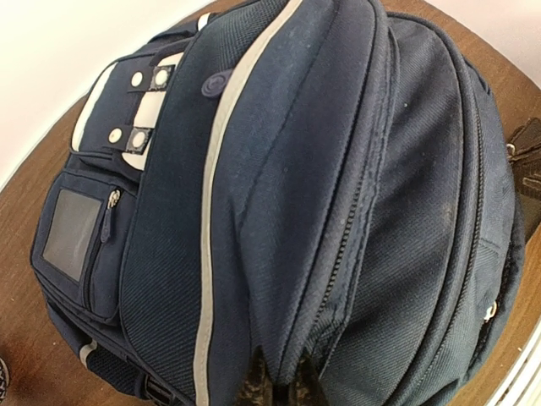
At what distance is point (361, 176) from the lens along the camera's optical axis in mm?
90

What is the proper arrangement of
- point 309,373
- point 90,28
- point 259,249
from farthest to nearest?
point 90,28 > point 259,249 > point 309,373

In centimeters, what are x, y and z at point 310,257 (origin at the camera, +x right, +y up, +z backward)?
(1.0, -1.4, -8.3)

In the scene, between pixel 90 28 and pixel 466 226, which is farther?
pixel 90 28

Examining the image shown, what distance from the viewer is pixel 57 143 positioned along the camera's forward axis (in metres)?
0.35

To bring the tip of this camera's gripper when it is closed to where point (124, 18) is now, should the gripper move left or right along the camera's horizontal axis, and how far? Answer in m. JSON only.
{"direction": "left", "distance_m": 0.250}

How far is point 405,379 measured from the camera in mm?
87

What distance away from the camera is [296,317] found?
7.9 cm

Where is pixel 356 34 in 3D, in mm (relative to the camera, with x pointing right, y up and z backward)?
(33, 75, -102)

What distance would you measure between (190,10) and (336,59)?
0.48 m

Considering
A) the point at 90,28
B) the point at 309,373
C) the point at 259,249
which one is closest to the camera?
the point at 309,373

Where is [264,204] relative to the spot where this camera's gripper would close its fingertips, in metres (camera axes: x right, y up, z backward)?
(-0.006, 0.056, -0.009)

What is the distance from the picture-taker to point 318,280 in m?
0.08

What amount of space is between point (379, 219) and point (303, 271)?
0.131 ft

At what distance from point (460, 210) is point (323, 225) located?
0.184 feet

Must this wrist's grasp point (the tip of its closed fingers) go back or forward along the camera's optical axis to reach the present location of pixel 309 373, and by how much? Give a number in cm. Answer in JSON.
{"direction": "back", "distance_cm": 1.9}

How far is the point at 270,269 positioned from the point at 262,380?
36mm

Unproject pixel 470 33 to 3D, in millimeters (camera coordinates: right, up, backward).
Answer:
(355, 328, -369)

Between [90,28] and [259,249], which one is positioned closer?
[259,249]

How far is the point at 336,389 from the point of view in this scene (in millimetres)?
89

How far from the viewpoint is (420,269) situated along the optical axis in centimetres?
9.2

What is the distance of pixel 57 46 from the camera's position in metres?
0.29

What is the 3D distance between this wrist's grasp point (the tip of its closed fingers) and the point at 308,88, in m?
0.10

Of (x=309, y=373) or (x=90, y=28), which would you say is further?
(x=90, y=28)

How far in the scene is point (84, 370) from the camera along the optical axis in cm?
25.2

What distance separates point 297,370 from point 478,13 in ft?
2.12

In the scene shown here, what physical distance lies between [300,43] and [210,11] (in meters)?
0.43
